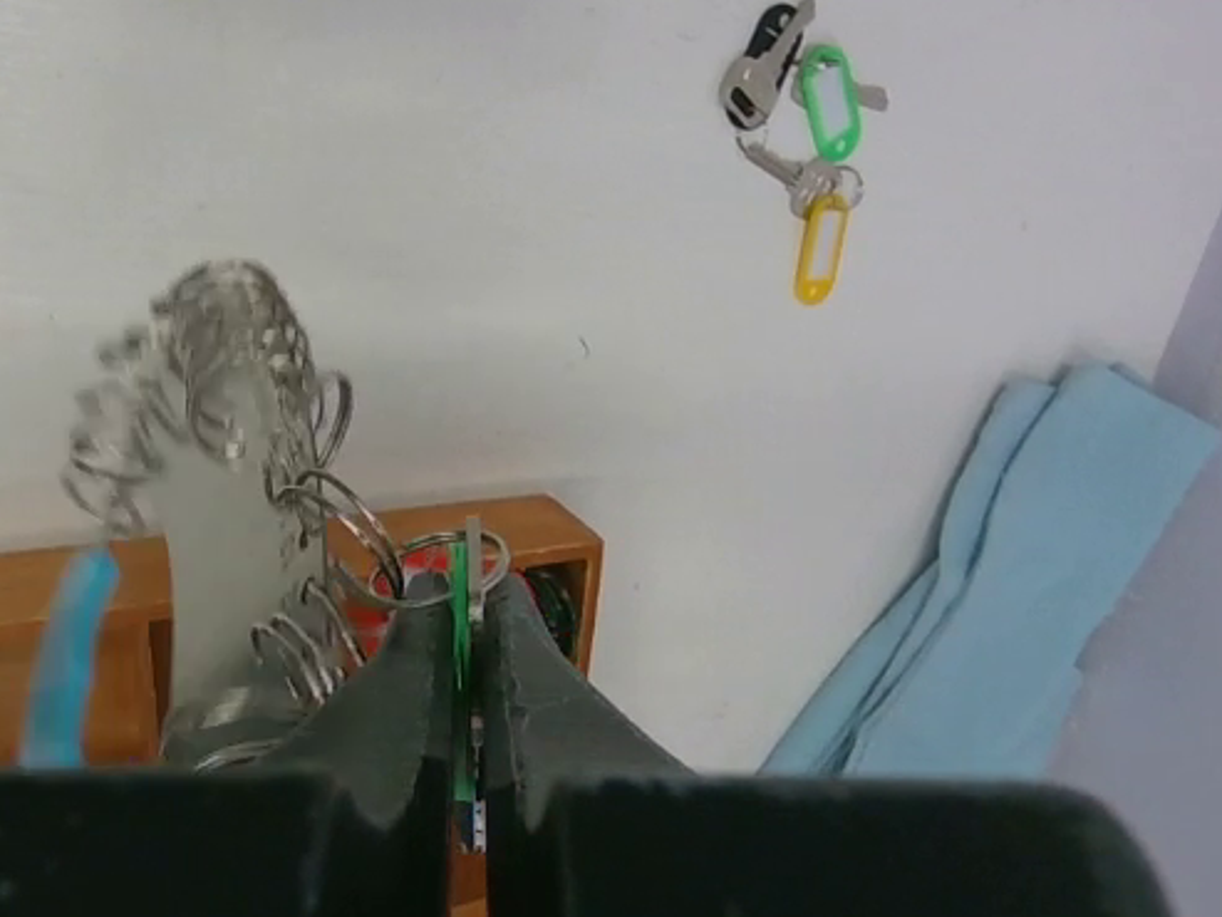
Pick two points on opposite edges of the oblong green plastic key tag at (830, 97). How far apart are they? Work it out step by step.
Actual span ≈ 4.6 cm
Endpoints: (818, 49), (845, 157)
Span in pixels = √((845 − 818)² + (157 − 49)²) = 111 px
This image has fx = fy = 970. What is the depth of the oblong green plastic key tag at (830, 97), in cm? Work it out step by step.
Depth = focal length × actual span / span in pixels = 970 × 4.6 / 111 = 40.2 cm
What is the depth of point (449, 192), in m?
0.349
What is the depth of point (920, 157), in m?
0.432
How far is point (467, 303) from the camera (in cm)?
36.8
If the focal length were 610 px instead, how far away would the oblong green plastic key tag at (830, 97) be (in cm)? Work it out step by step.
Depth = focal length × actual span / span in pixels = 610 × 4.6 / 111 = 25.3 cm
